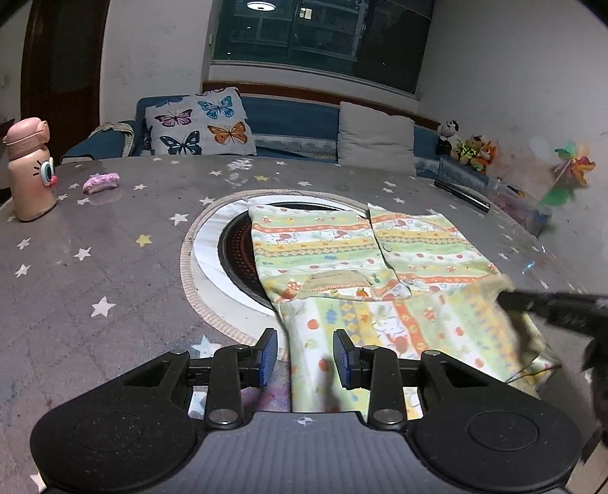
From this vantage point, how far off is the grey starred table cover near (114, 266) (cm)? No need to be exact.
Somewhere near 23 cm.

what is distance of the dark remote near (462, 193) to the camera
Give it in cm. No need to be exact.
The depth is 61 cm.

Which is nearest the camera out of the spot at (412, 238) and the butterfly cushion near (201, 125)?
Pretty sure it's the spot at (412, 238).

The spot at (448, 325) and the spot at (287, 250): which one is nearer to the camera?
The spot at (448, 325), by the look of it.

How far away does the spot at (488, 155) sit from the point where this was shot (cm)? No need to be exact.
Around 164 cm.

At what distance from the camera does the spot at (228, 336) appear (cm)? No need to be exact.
Close to 20 cm.

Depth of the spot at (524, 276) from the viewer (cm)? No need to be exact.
The spot at (524, 276) sits about 36 cm away.

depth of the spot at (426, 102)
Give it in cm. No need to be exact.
228 cm.

